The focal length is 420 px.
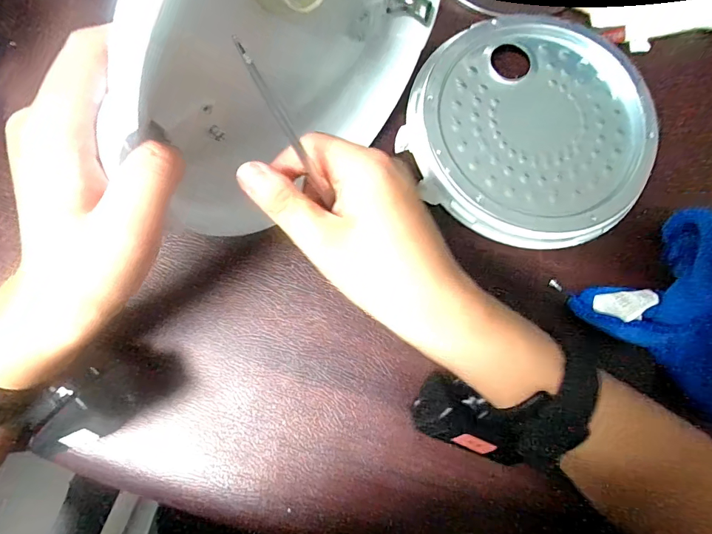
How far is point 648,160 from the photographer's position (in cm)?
33.2

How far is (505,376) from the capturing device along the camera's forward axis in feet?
0.665

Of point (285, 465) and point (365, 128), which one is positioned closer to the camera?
point (285, 465)

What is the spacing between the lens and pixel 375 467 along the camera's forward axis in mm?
289

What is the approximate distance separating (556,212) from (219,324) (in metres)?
0.266

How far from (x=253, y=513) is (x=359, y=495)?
2.78 inches

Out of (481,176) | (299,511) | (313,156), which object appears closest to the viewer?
(313,156)

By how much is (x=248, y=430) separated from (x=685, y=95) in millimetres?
520

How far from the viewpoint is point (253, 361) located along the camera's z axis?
29.8cm

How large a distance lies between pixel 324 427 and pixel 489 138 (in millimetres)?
252

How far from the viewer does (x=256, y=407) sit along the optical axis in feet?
0.961

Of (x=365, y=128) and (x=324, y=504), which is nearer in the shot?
(x=324, y=504)

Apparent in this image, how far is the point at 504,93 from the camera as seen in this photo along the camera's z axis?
0.341m

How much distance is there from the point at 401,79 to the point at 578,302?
0.693ft

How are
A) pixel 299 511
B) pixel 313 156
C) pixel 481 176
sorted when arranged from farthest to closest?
pixel 481 176 > pixel 299 511 > pixel 313 156

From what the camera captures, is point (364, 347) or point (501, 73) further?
point (501, 73)

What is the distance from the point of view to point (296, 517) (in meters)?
0.279

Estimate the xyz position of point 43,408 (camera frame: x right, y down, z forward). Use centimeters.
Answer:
(-17.3, 7.8, 23.2)

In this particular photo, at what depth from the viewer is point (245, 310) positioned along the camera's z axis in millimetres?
306

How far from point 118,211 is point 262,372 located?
0.545 feet

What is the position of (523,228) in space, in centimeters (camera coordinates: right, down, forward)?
(12.6, -2.9, 31.6)

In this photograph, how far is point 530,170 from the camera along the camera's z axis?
1.078 feet

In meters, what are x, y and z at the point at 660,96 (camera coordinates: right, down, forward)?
(0.321, -0.180, 0.441)
